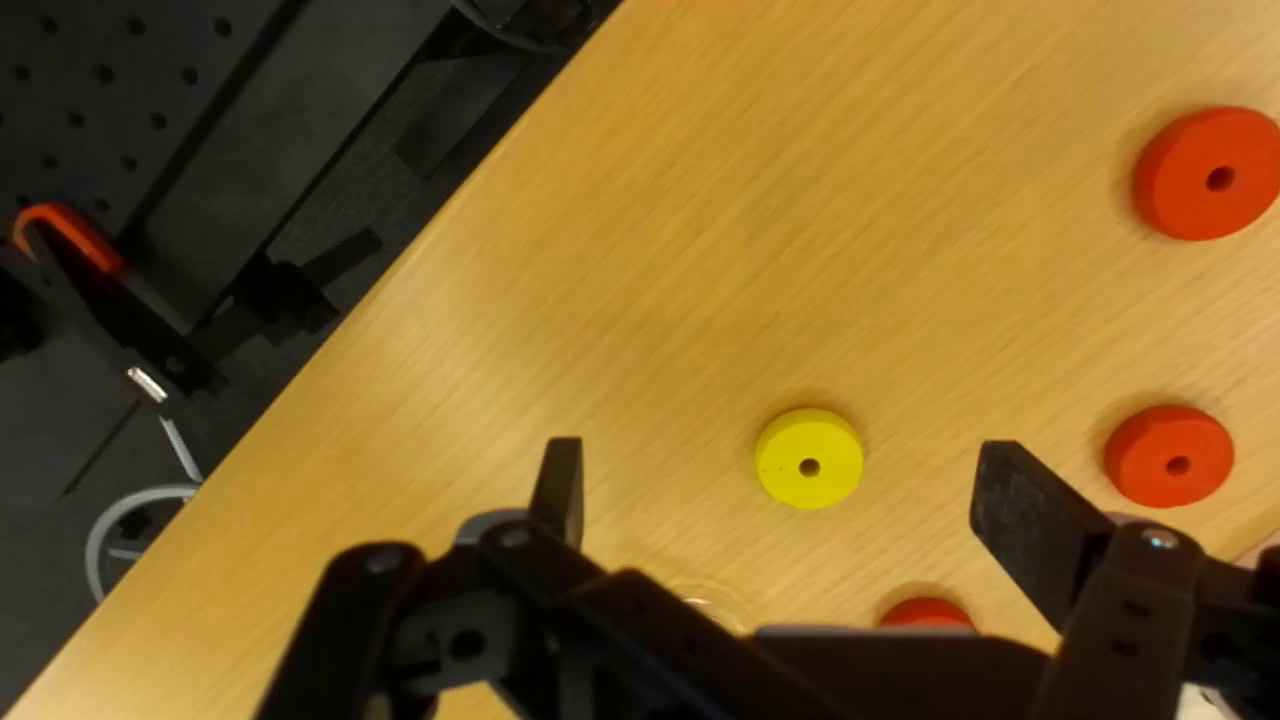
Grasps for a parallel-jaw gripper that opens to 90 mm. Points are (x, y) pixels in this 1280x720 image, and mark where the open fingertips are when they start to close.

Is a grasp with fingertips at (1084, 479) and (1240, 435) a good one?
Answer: Yes

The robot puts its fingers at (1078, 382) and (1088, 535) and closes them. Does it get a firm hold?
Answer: No

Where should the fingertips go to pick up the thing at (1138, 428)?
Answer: [[1087, 502], [1241, 394]]

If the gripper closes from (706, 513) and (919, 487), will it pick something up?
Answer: No

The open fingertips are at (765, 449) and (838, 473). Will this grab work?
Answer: No

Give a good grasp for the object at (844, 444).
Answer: [[727, 472], [890, 435]]

